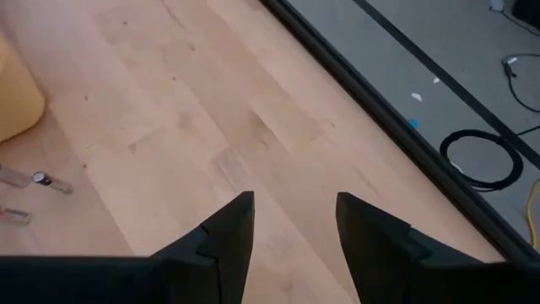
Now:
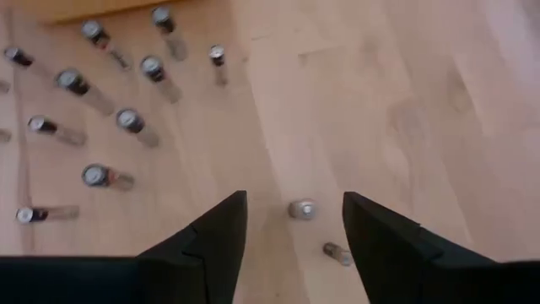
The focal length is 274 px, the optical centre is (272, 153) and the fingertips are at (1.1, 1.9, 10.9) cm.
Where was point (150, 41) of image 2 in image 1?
out of view
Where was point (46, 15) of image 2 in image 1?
out of view
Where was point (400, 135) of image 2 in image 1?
[226, 177]
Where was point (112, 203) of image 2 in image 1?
out of view
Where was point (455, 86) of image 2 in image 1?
[257, 126]
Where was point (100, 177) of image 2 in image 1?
out of view
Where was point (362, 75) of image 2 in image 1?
[184, 143]
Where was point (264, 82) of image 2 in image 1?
[104, 178]
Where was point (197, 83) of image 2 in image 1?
[43, 201]
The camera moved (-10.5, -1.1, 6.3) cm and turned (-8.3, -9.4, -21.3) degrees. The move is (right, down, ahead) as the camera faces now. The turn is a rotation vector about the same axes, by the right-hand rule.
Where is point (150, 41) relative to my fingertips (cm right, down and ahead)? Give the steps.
Same point in image 1: out of view, so can't triangulate
Depth by eye ≈ 22.8 cm
Right of the camera ≈ -10.3 cm
Down from the camera ≈ -9.4 cm
Offset = (right, down, depth) - fingertips = (-10.3, -9.4, 22.8) - (1.1, 1.9, 10.9) = (-11.4, -11.3, 11.9) cm
Would the fingertips close on that exact spot? no
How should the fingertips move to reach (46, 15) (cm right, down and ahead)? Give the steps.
Same point in image 1: out of view, so can't triangulate
Depth by eye ≈ 21.2 cm
Right of the camera ≈ -17.7 cm
Down from the camera ≈ -10.8 cm
Offset = (right, down, depth) - fingertips = (-17.7, -10.8, 21.2) - (1.1, 1.9, 10.9) = (-18.8, -12.7, 10.3) cm
Would the fingertips close on that exact spot? no
